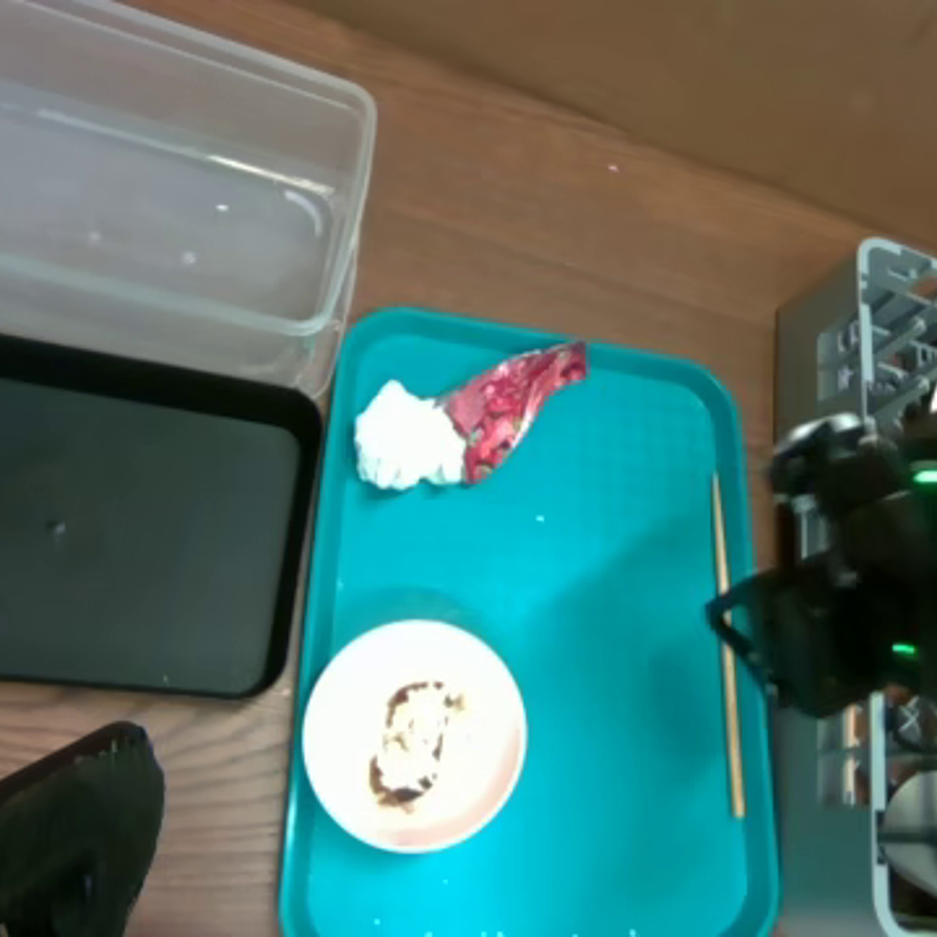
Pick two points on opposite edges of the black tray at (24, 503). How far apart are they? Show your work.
Real size ~ 18.5 cm
Edge pixels: (9, 677), (34, 342)
Size in pixels = sqrt((34 - 9)**2 + (677 - 342)**2) = 336 px
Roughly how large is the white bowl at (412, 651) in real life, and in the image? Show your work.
Real size ~ 12.1 cm
Edge pixels: (333, 817), (493, 657)
Size in pixels = sqrt((493 - 333)**2 + (817 - 657)**2) = 226 px
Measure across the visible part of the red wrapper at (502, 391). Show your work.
Real size ~ 4.5 cm
Edge pixels: (484, 373), (532, 420)
Size in pixels = sqrt((532 - 484)**2 + (420 - 373)**2) = 67 px
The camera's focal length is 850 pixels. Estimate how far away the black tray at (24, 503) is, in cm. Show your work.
Depth = focal length * real size / size in pixels = 850 * 18.5 / 336 = 46.8 cm
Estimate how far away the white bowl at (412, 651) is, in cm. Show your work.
Depth = focal length * real size / size in pixels = 850 * 12.1 / 226 = 45.5 cm
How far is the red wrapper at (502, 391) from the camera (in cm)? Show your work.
Depth = focal length * real size / size in pixels = 850 * 4.5 / 67 = 57.1 cm
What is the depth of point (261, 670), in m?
0.48
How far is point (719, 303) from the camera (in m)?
0.71
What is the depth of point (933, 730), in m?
0.60
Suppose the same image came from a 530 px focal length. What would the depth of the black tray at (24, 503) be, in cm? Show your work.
Depth = focal length * real size / size in pixels = 530 * 18.5 / 336 = 29.2 cm
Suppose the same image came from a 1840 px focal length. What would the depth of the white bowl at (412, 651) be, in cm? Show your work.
Depth = focal length * real size / size in pixels = 1840 * 12.1 / 226 = 98.5 cm
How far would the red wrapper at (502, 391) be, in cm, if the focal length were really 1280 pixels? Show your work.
Depth = focal length * real size / size in pixels = 1280 * 4.5 / 67 = 86.0 cm
